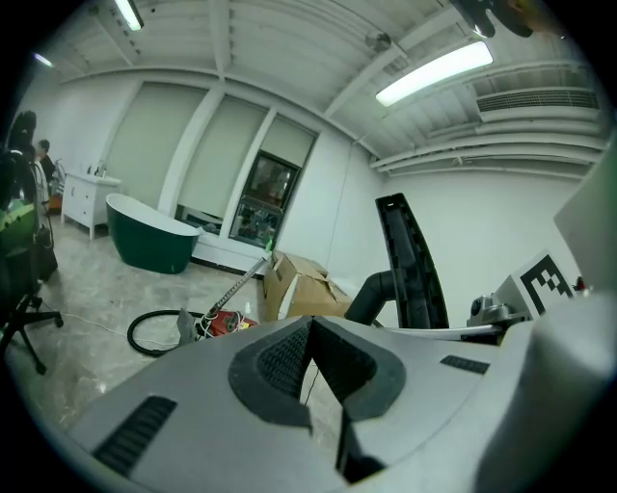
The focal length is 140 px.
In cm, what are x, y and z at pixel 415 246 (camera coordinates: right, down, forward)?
(12.4, 0.3, 15.2)

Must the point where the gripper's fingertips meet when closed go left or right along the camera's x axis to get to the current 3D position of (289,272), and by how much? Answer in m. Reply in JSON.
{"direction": "left", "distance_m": 0.192}

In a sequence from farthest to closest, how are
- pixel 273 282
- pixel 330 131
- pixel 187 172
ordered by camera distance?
pixel 330 131 > pixel 187 172 > pixel 273 282

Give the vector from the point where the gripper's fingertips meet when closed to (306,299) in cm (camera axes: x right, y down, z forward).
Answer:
(-5.2, 40.7, 104.2)

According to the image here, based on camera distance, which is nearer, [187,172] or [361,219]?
[187,172]

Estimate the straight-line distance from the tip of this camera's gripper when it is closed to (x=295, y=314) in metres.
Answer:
1.177

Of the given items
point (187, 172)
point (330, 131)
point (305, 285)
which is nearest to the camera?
point (305, 285)

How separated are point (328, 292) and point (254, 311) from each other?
0.826 meters

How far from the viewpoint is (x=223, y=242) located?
186.7 centimetres

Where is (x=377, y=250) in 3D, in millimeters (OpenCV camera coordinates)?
(1120, 113, 2347)

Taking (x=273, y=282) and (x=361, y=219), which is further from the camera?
(x=361, y=219)

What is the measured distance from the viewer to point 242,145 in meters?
1.793

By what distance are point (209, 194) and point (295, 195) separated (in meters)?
1.264

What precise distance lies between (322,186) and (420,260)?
89.39 inches

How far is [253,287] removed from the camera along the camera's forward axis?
6.148ft

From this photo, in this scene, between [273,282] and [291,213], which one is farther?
[291,213]

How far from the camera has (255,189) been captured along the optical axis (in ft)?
6.983

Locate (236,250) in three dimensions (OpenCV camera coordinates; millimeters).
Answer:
(-1073, 95, 1954)

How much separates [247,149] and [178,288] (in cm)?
202.5

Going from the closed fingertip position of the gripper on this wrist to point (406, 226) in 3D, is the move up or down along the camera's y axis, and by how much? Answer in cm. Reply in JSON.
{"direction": "up", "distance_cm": 7.7}

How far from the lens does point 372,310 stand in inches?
6.25

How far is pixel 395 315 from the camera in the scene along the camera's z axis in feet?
5.745

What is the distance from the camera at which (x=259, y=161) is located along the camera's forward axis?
6.666 feet

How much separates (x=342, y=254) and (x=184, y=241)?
7.715 ft

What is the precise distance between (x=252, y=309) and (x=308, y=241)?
1.296 m

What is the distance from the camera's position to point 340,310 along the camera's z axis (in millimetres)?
1367

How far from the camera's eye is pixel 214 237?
1.810m
